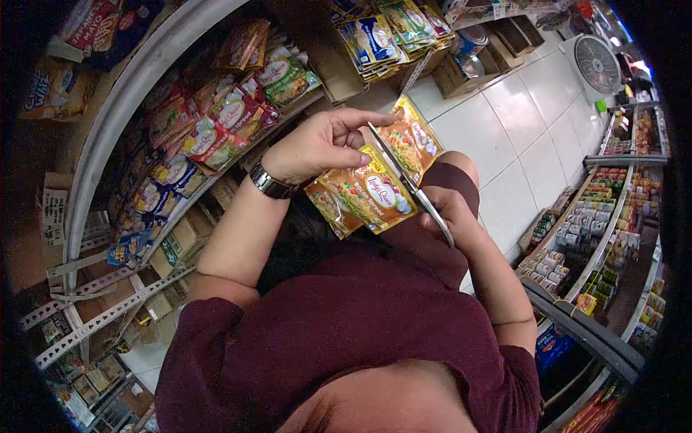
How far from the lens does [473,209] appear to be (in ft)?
1.359

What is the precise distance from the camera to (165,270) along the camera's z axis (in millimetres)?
539

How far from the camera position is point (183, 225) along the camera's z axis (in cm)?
54.6

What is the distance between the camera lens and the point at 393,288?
363 mm

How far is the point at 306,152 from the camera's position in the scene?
0.691 feet

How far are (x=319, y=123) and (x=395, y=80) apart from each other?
83.4cm

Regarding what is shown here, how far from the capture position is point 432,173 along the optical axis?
1.432 ft

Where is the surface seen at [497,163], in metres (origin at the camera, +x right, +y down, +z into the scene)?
(0.776, -0.243, 0.869)

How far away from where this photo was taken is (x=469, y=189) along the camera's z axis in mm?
413

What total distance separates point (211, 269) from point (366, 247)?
25.1 cm

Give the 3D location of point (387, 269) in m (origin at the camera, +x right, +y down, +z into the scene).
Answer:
(0.084, 0.098, 0.370)

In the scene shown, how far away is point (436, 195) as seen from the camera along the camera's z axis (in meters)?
0.263

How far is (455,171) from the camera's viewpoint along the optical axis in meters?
0.421

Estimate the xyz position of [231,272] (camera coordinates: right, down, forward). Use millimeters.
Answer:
(-138, 75, 250)

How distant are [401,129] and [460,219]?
13.3 cm
